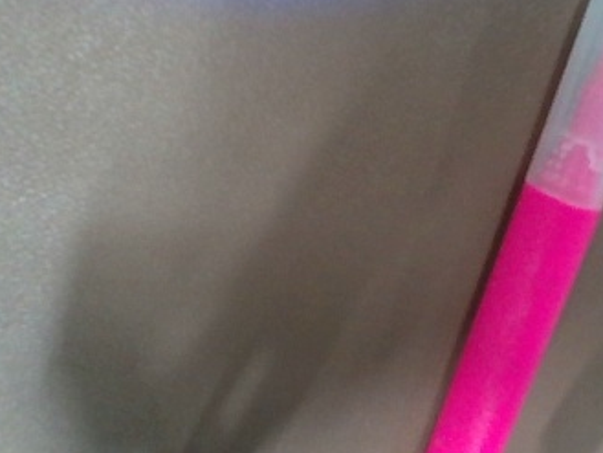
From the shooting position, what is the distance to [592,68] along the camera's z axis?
0.382 feet

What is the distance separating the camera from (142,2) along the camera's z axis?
11.9cm

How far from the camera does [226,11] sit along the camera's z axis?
0.120 metres

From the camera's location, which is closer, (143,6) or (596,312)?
(143,6)

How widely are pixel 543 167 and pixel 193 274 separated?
0.067m

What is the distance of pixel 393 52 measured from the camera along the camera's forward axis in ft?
0.401

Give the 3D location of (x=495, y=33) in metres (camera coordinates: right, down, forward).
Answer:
(0.033, -0.033, 0.121)

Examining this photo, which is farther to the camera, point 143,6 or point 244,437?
point 244,437

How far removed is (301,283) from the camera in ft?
0.450

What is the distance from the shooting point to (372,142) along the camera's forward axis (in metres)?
0.128

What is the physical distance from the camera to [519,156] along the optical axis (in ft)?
0.423

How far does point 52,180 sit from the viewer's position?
129 millimetres

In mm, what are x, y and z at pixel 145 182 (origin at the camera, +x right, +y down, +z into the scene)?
(-27, -7, 130)

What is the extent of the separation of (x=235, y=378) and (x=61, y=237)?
42 mm

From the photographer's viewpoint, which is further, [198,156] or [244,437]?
[244,437]

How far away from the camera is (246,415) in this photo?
14.7cm

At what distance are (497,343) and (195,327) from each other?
58 mm

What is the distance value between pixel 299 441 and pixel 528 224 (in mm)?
67

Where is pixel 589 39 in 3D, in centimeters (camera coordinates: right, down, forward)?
(4.9, -3.2, 11.7)

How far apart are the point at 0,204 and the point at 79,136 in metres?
0.019
